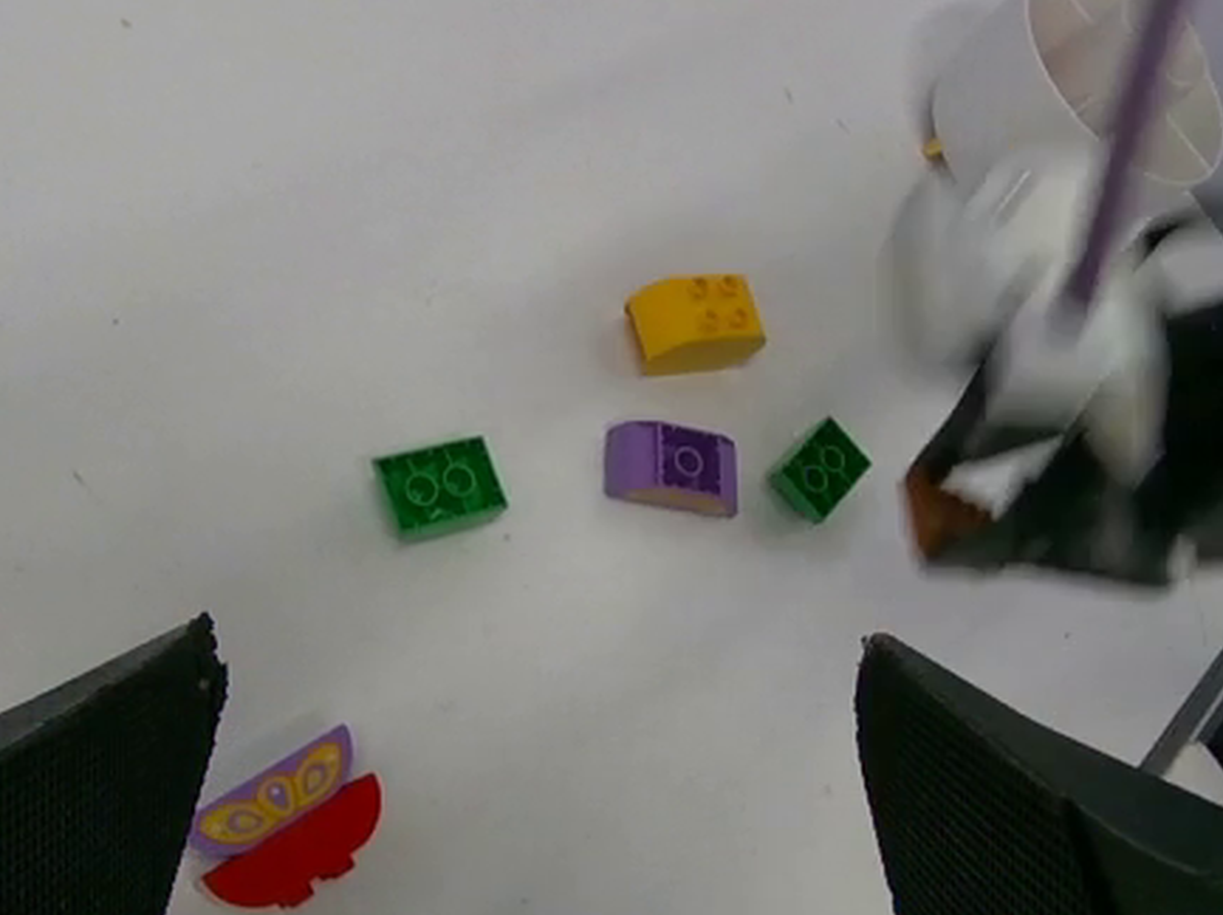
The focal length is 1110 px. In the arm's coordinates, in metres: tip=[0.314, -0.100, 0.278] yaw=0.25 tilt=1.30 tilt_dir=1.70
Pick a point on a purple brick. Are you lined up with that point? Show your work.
Purple brick: pixel (656, 461)
Spot straight below the gripper: (264, 835)
Offset right in the picture ~ 0.146 m
Offset up in the picture ~ 0.164 m
Picture right, in the arm's axes = (cos(yaw), sin(yaw)) = (cos(0.25), sin(0.25)) = (0.969, 0.247)
Picture up, in the arm's axes = (-sin(yaw), cos(yaw)) = (-0.247, 0.969)
Move = offset right * picture right + offset up * picture up = 0.146 * (0.969, 0.247) + 0.164 * (-0.247, 0.969) = (0.101, 0.195) m
Target = tip + move = (0.314, -0.100) + (0.101, 0.195) = (0.415, 0.095) m
Length of the move = sqrt(0.101**2 + 0.195**2) = 0.220 m
Lined up (within 0.02 m)? 0.220 >= 0.02, so no
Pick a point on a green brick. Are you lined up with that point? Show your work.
Green brick: pixel (444, 489)
Spot straight below the gripper: (264, 835)
Offset right in the picture ~ 0.055 m
Offset up in the picture ~ 0.134 m
Picture right, in the arm's axes = (cos(yaw), sin(yaw)) = (cos(0.25), sin(0.25)) = (0.969, 0.247)
Picture up, in the arm's axes = (-sin(yaw), cos(yaw)) = (-0.247, 0.969)
Move = offset right * picture right + offset up * picture up = 0.055 * (0.969, 0.247) + 0.134 * (-0.247, 0.969) = (0.020, 0.143) m
Target = tip + move = (0.314, -0.100) + (0.020, 0.143) = (0.334, 0.043) m
Length of the move = sqrt(0.020**2 + 0.143**2) = 0.144 m
Lined up (within 0.02 m)? 0.144 >= 0.02, so no
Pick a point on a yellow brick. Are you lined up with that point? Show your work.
Yellow brick: pixel (687, 320)
Spot straight below the gripper: (264, 835)
Offset right in the picture ~ 0.155 m
Offset up in the picture ~ 0.227 m
Picture right, in the arm's axes = (cos(yaw), sin(yaw)) = (cos(0.25), sin(0.25)) = (0.969, 0.247)
Picture up, in the arm's axes = (-sin(yaw), cos(yaw)) = (-0.247, 0.969)
Move = offset right * picture right + offset up * picture up = 0.155 * (0.969, 0.247) + 0.227 * (-0.247, 0.969) = (0.094, 0.258) m
Target = tip + move = (0.314, -0.100) + (0.094, 0.258) = (0.408, 0.158) m
Length of the move = sqrt(0.094**2 + 0.258**2) = 0.275 m
Lined up (within 0.02 m)? 0.275 >= 0.02, so no
